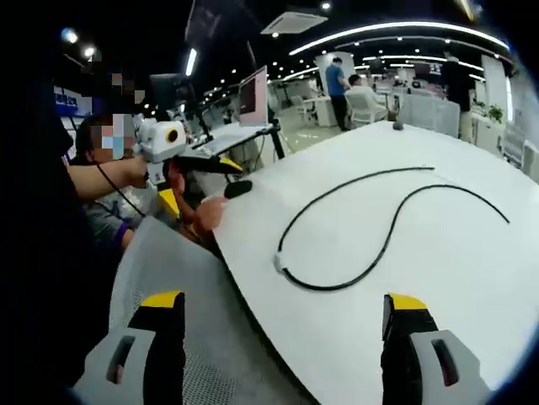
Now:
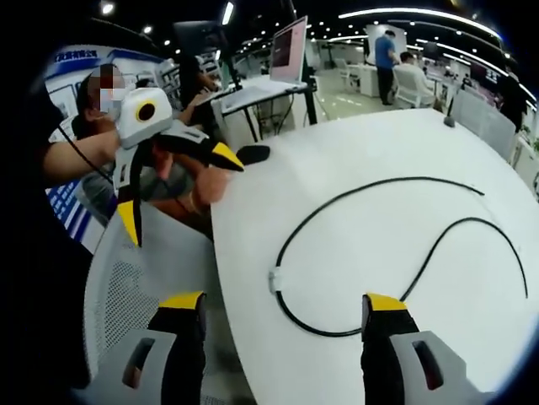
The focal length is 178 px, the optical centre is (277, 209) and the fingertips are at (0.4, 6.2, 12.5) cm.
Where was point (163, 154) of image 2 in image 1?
[177, 176]
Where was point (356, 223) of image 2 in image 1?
[332, 213]
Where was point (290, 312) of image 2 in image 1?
[298, 280]
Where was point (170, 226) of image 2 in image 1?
[185, 244]
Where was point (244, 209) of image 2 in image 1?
[241, 226]
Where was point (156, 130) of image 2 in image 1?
[176, 152]
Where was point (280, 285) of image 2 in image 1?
[285, 264]
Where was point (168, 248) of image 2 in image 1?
[184, 263]
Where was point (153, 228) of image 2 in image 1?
[171, 246]
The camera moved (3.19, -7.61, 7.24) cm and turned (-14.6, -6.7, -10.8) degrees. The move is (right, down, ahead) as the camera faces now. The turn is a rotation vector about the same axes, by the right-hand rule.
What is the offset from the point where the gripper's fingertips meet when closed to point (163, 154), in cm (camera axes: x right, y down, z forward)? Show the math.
Match in image 1: (177, 176)
Lens distortion: too large to triangulate
Estimated depth ≈ 20.7 cm
Right of the camera ≈ -16.0 cm
Down from the camera ≈ -7.7 cm
From the fingertips = (right, down, depth) - fingertips = (-16.0, -7.7, 20.7) - (0.4, 6.2, 12.5) = (-16.4, -13.9, 8.2) cm
Between the fingers? no
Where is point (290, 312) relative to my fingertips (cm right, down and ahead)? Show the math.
Match in image 1: (298, 280)
Lens distortion: too large to triangulate
Estimated depth ≈ 19.6 cm
Right of the camera ≈ 1.6 cm
Down from the camera ≈ 12.9 cm
From the fingertips = (right, down, depth) - fingertips = (1.6, 12.9, 19.6) - (0.4, 6.2, 12.5) = (1.2, 6.7, 7.1) cm
Between the fingers? no
